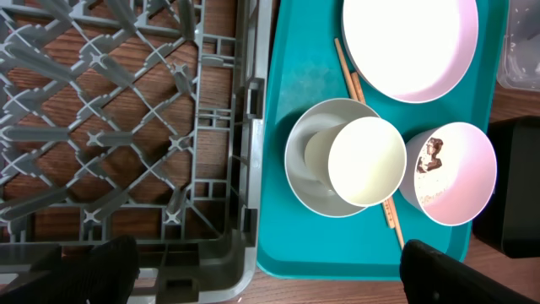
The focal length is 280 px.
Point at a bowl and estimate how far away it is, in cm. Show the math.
Location: (447, 186)
Opposite edges: (440, 223), (458, 123)
Apparent span = sqrt((458 - 440)**2 + (223 - 123)**2) = 102 px
Physical span ~ 11.9 cm
Distance = focal length * physical span / apparent span = 280 * 11.9 / 102 = 32.7 cm
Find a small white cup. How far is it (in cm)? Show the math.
Location: (355, 154)
Opposite edges: (344, 123), (372, 205)
Apparent span = sqrt((372 - 344)**2 + (205 - 123)**2) = 87 px
Physical span ~ 7.6 cm
Distance = focal length * physical span / apparent span = 280 * 7.6 / 87 = 24.5 cm
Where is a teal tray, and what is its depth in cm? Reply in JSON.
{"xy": [315, 246], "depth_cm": 32.5}
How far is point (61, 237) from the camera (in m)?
0.258
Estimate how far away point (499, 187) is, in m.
0.350
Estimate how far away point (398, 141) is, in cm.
23.9
